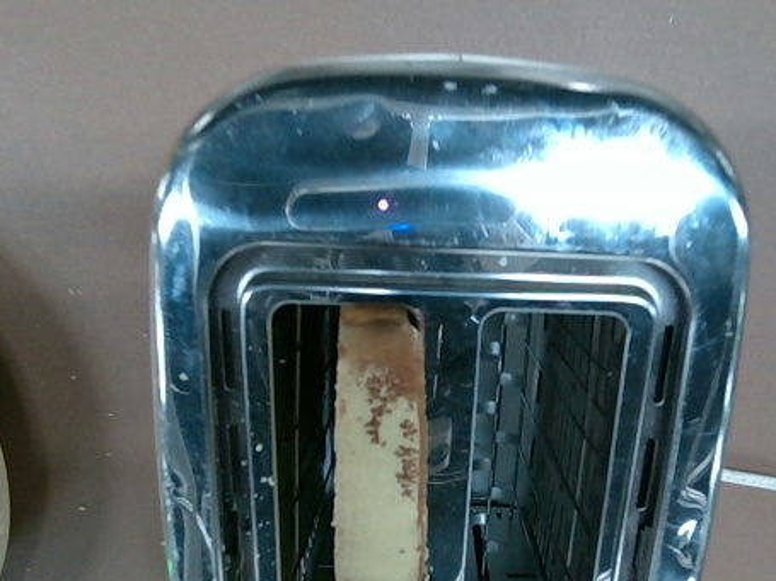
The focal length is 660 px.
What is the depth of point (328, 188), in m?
0.154
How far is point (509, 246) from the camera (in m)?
0.157
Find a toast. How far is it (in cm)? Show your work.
Pixel: (382, 479)
Edge pixels: (333, 523), (427, 523)
Span in the image = 427 - 333 = 94 px
Real span ≈ 1.9 cm
Distance from the camera = focal length * real span / span in the image = 660 * 1.9 / 94 = 13.3 cm
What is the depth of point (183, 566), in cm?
18.5
